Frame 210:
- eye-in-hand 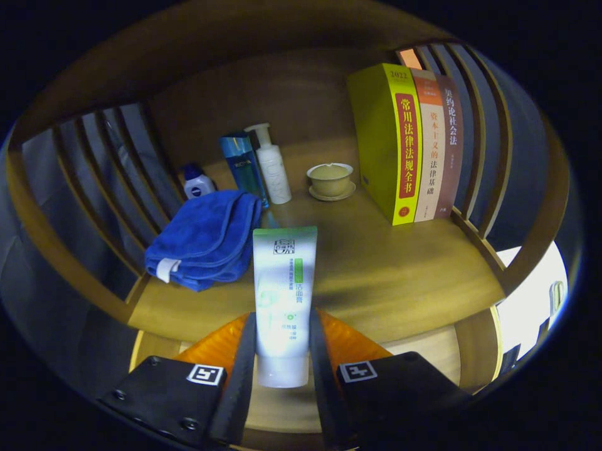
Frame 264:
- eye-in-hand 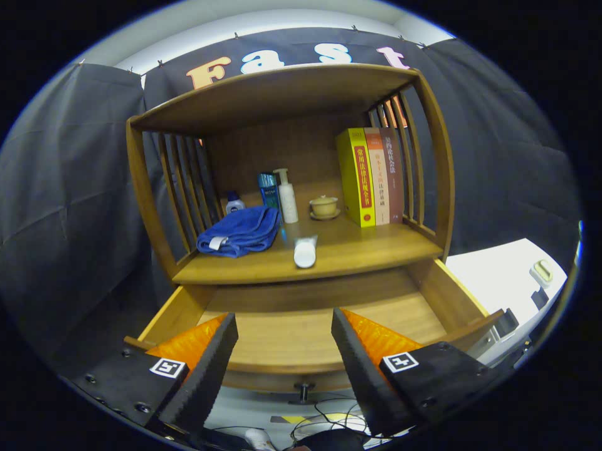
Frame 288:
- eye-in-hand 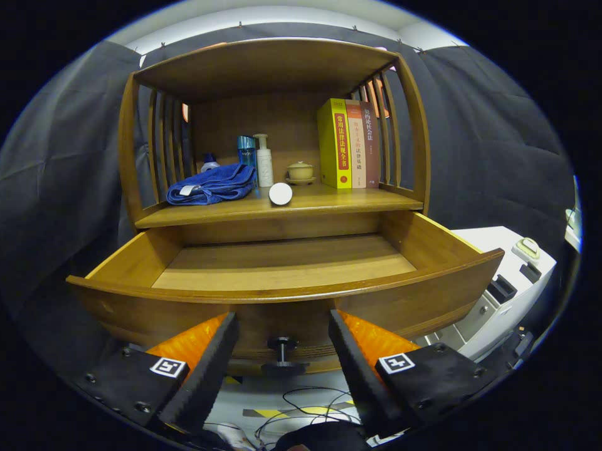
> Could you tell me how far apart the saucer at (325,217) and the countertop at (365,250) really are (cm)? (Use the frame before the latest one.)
~23.8 cm
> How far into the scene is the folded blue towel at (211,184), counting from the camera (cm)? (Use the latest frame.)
~39.3 cm
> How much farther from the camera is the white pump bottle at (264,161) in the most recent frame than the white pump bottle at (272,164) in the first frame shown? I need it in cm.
21.7 cm
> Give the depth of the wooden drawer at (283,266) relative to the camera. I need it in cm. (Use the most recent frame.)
~38.3 cm
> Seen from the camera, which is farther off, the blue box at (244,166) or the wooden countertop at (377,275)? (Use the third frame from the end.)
the blue box
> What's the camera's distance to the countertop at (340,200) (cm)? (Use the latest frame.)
~36.2 cm
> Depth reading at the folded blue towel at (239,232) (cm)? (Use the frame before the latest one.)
~43.6 cm
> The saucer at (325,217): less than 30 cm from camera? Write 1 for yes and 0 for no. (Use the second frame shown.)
0
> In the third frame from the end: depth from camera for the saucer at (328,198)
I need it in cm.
~38.1 cm
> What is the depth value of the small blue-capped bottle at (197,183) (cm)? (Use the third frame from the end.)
~37.8 cm
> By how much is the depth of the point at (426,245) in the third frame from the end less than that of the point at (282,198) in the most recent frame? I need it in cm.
7.1 cm
